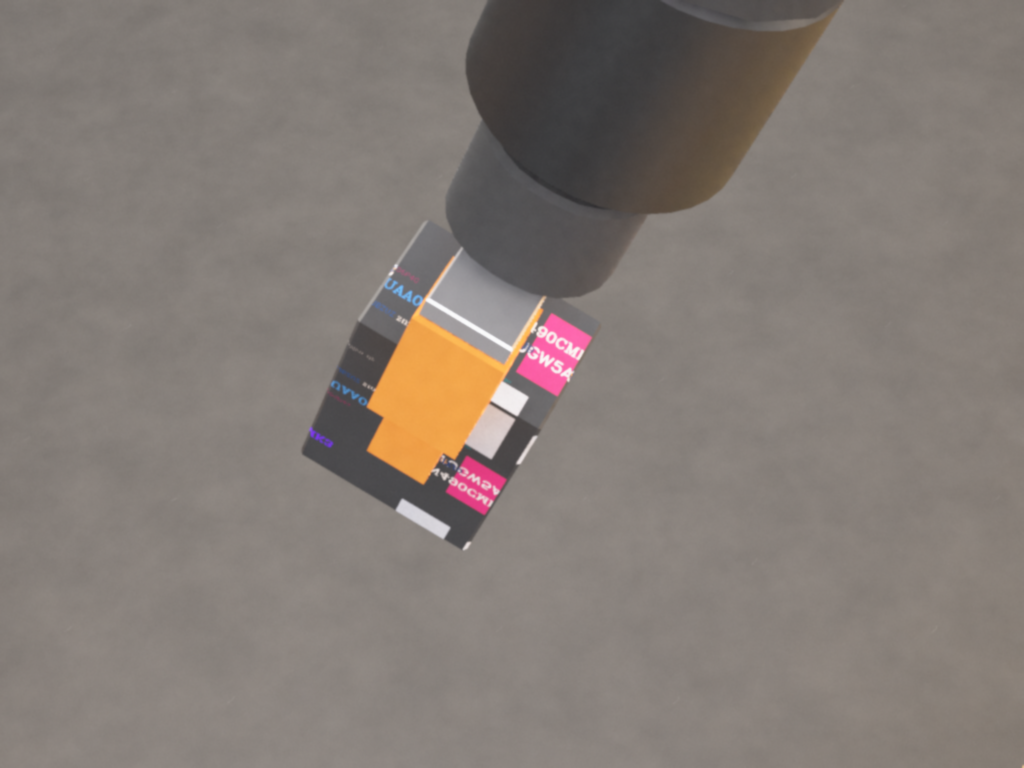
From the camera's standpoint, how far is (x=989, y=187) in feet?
7.00

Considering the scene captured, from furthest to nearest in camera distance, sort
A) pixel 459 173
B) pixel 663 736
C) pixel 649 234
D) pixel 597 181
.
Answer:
1. pixel 649 234
2. pixel 663 736
3. pixel 459 173
4. pixel 597 181

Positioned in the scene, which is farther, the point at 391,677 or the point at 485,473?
the point at 391,677

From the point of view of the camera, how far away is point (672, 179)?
45.3 centimetres

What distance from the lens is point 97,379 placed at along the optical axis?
6.464 ft

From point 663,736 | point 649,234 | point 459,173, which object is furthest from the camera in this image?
point 649,234

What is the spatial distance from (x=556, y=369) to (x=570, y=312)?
18 mm

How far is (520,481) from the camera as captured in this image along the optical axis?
6.148 ft

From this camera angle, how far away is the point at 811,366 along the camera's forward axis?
196.5cm

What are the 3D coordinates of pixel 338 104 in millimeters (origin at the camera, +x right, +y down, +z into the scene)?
(-181, -292, 2244)

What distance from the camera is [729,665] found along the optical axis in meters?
1.73

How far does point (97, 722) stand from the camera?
1.71 meters

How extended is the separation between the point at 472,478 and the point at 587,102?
143mm

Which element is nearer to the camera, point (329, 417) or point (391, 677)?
point (329, 417)

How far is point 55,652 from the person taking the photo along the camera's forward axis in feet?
5.75

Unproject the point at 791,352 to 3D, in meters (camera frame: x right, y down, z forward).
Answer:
(0.257, -0.029, 1.978)

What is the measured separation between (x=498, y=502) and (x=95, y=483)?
35.4 cm

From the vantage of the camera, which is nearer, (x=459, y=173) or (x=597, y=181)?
(x=597, y=181)

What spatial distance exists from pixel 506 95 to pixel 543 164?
0.02m

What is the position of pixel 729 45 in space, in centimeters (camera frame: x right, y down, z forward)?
(4.3, -6.6, 42.1)

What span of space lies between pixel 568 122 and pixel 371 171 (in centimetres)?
173.9

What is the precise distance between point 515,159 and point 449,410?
6.4cm

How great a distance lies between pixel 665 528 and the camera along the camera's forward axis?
1.83 metres
